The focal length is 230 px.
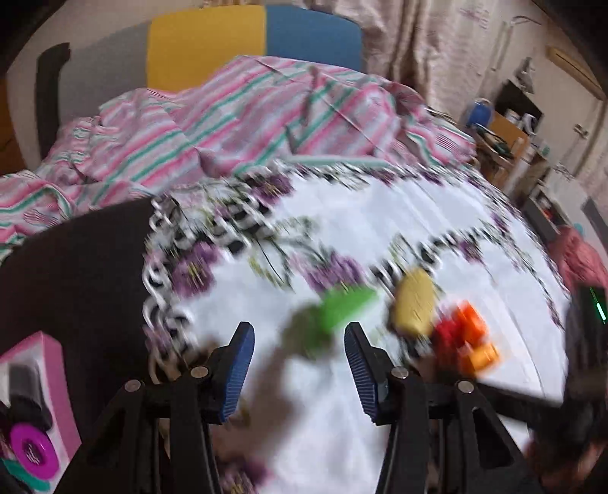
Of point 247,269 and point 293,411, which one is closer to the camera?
point 293,411

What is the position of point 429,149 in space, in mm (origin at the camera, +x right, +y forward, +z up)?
(304, 430, 268)

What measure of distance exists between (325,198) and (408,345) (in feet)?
0.65

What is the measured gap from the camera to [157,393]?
0.211 feet

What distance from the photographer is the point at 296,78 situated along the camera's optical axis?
1.374 ft

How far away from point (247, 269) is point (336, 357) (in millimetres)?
110

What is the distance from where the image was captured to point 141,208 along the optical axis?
0.25m

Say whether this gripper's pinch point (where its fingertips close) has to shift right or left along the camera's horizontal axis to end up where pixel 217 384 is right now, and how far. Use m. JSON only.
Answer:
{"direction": "left", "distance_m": 0.028}

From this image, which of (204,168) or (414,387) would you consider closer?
(414,387)

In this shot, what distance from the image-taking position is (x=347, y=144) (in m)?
0.43

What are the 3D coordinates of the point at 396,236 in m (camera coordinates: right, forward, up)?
(0.123, 0.274, 0.036)

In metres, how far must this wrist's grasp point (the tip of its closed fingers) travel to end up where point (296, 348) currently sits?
0.05

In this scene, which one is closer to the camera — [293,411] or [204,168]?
[293,411]

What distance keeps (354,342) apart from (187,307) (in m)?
0.14

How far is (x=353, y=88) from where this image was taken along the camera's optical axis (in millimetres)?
376

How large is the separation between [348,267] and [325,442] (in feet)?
0.54

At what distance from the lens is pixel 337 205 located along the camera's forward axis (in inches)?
11.20

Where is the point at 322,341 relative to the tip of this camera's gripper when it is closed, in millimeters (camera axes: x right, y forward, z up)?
(19, 51, -27)

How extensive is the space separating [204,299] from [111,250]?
144mm

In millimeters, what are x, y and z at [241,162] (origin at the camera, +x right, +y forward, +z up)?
(-114, 424, 205)

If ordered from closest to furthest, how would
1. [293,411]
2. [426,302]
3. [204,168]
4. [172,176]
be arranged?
[293,411]
[426,302]
[172,176]
[204,168]

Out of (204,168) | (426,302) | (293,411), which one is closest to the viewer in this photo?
(293,411)

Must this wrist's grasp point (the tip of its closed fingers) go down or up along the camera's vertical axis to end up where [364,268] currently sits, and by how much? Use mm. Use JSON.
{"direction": "up", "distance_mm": 31}

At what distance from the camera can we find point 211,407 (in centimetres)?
6.3

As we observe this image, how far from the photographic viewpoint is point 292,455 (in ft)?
0.41

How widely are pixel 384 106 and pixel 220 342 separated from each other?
1.824ft

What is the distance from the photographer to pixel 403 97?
1.483ft
